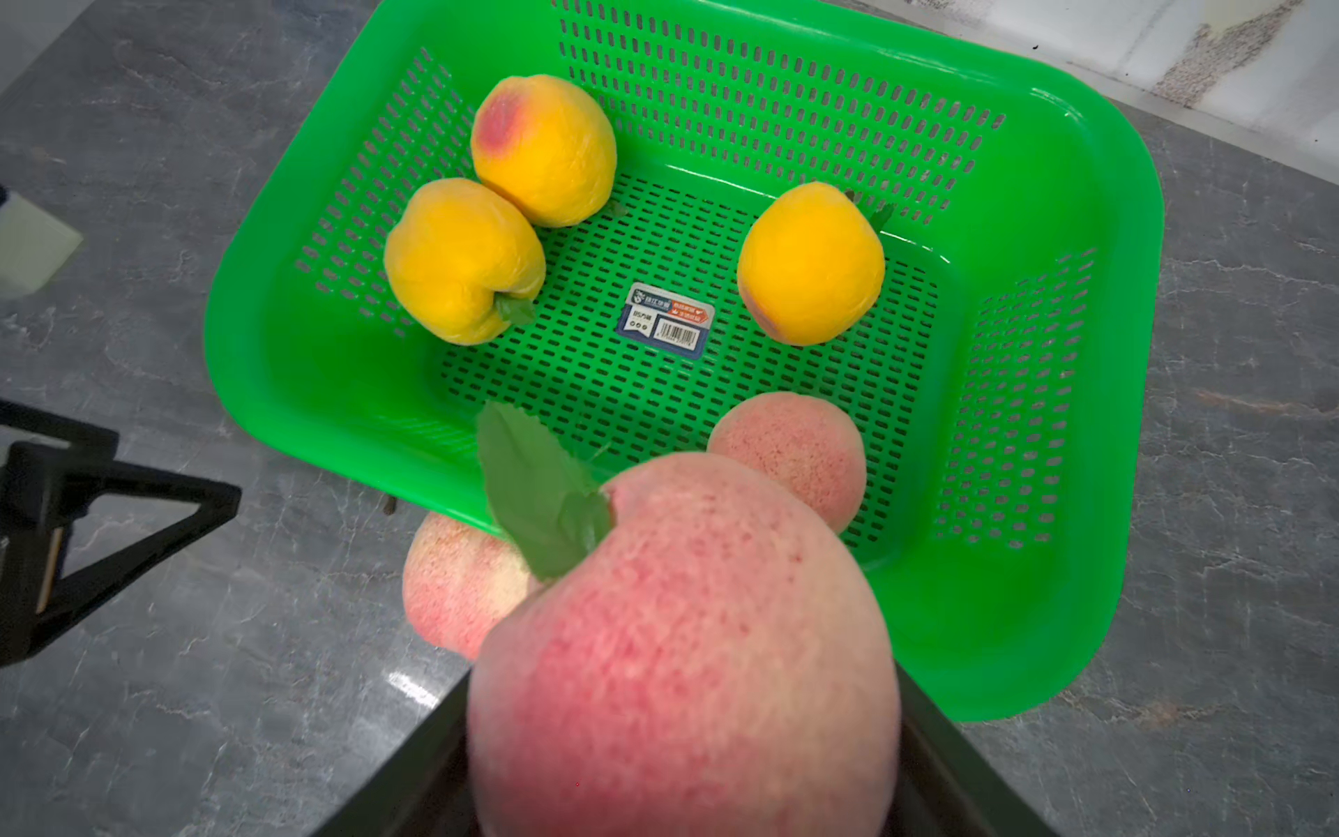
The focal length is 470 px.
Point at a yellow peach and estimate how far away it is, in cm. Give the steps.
Location: (464, 260)
Edge pixels: (416, 319), (508, 202)
Span in pixels = √((508 − 416)² + (319 − 202)²) = 149 px
True span ≈ 7.3 cm
Distance from the camera = focal length × true span / span in pixels = 470 × 7.3 / 149 = 23.0 cm
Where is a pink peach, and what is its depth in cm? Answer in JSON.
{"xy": [688, 653], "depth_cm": 5.9}
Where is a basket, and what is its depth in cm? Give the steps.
Location: (1072, 404)
Edge pixels: (307, 117), (1137, 447)
Span in pixels = √((1137 − 307)² + (447 − 117)²) = 893 px
True span ≈ 38.4 cm
Distance from the camera = focal length × true span / span in pixels = 470 × 38.4 / 893 = 20.2 cm
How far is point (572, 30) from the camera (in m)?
0.258
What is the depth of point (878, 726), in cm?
6.4
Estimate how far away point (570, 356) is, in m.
0.289
